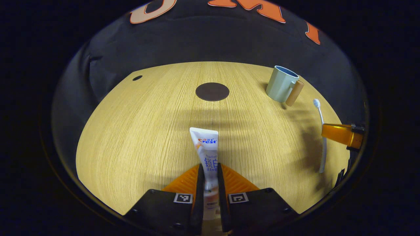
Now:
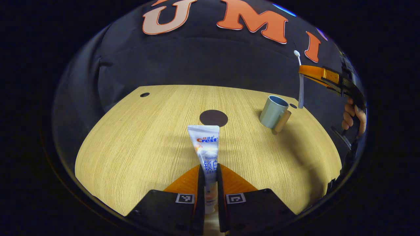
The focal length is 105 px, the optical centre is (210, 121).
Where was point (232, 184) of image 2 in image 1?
on the gripper
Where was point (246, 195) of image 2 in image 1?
on the gripper
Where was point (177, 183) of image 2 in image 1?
on the gripper
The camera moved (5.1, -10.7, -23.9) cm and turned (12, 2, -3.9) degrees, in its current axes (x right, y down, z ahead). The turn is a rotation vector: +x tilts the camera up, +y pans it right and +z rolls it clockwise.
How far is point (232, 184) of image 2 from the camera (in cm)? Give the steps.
Same point in image 1: it moves with the camera, so can't triangulate
Depth by eye ≈ 8.1 cm
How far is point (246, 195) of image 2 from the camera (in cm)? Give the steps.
Same point in image 1: it moves with the camera, so can't triangulate
Depth by eye ≈ 5.5 cm
